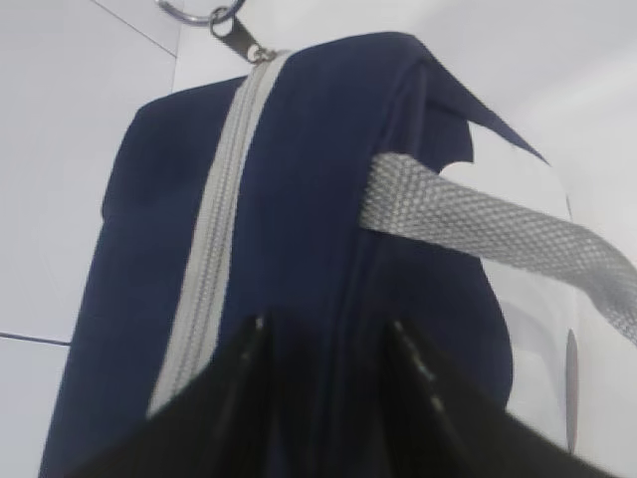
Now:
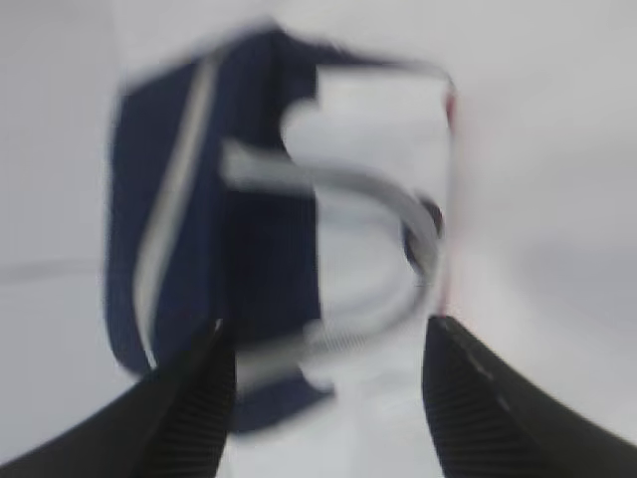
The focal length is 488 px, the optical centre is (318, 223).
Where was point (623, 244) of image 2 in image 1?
out of view
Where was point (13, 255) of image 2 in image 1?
out of view
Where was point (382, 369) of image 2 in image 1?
out of view
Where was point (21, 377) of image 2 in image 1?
out of view
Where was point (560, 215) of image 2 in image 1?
out of view
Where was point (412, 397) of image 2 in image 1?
out of view
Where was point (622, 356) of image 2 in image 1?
out of view
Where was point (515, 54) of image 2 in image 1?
out of view
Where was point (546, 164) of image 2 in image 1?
out of view
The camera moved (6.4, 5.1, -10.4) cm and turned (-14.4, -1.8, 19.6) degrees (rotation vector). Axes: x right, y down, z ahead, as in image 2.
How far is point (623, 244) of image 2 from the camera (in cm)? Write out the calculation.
Match in image 1: out of view, so can't triangulate
Depth ≈ 27.4 cm
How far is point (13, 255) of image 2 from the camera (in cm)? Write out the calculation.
Match in image 1: out of view, so can't triangulate
Depth ≈ 50.8 cm
